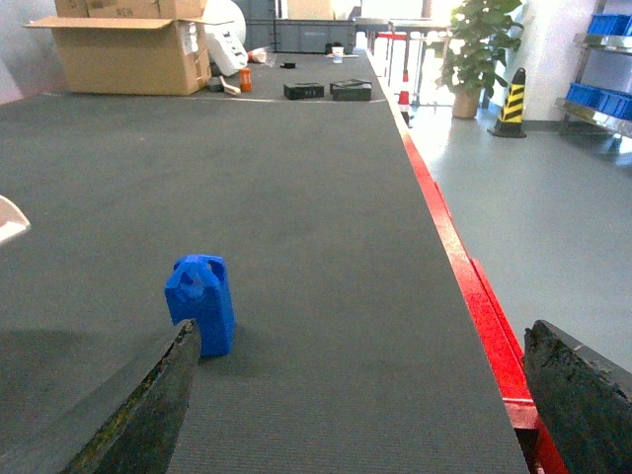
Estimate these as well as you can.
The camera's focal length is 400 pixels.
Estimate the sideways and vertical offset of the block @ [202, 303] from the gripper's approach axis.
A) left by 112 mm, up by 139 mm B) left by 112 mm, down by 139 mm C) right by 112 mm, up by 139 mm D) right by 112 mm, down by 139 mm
B
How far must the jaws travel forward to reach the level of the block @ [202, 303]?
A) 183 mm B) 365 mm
A
